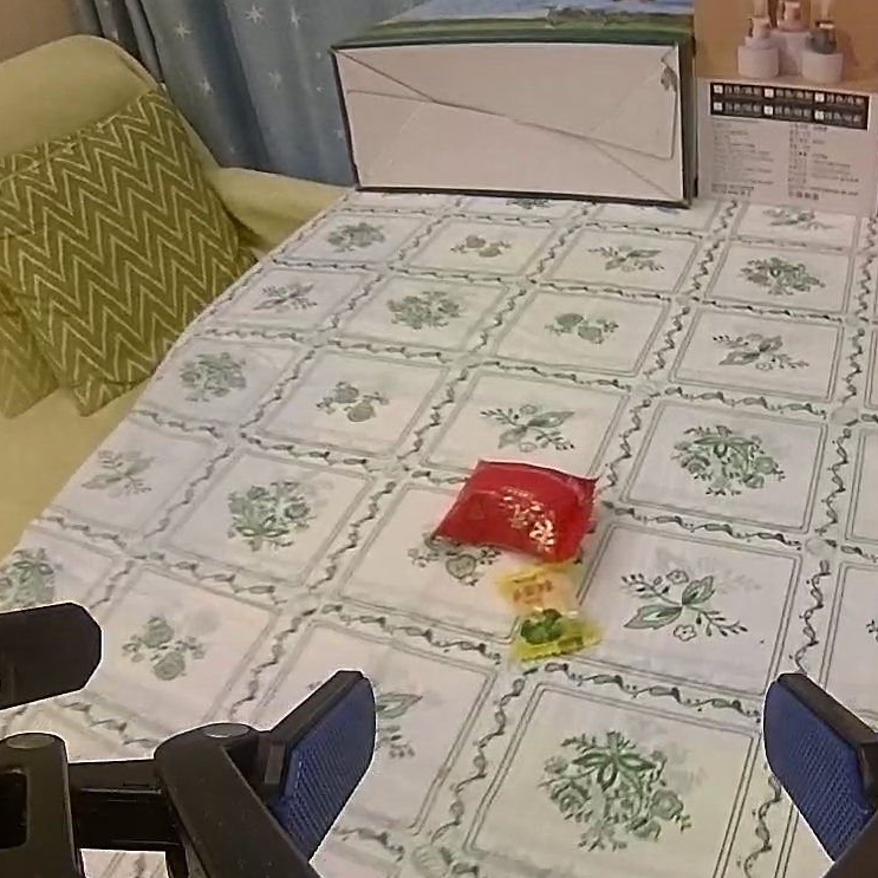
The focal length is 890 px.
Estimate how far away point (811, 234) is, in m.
0.56
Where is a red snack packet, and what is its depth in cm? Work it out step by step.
Location: (515, 506)
Edges: (457, 495), (590, 524)
Size in the image = √((590 − 457)² + (524 − 495)²) = 136 px
True size ≈ 5.6 cm
Depth = focal length × true size / size in the image = 890 × 5.6 / 136 = 36.6 cm
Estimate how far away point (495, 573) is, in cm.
36.9
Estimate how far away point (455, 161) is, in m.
0.64
